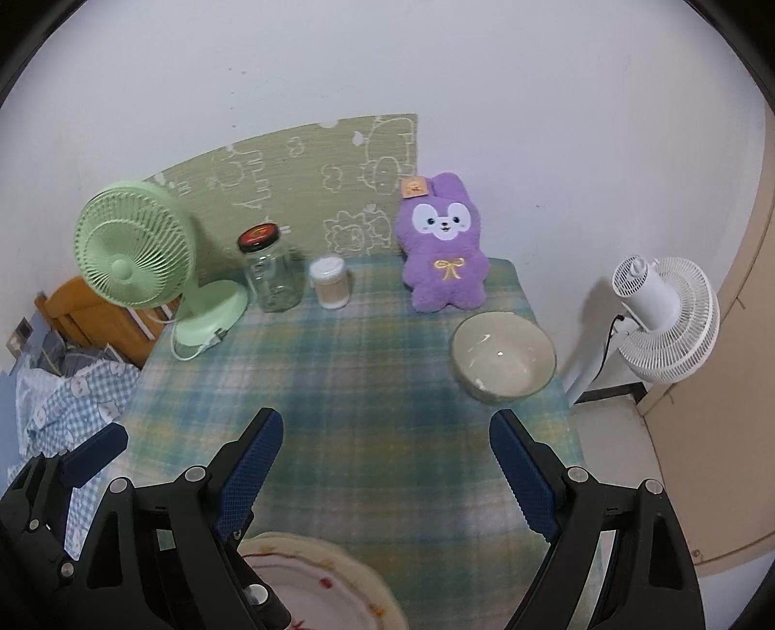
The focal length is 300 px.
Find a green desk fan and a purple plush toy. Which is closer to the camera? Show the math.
Green desk fan: pixel (135, 245), depth ≈ 27.0 cm
Purple plush toy: pixel (437, 226), depth ≈ 41.2 cm
Depths: 27.0 < 41.2
Closer to the camera: green desk fan
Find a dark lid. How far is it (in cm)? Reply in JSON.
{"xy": [259, 237], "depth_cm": 40.6}
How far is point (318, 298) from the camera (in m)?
0.48
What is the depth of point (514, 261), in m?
0.56
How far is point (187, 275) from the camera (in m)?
0.36
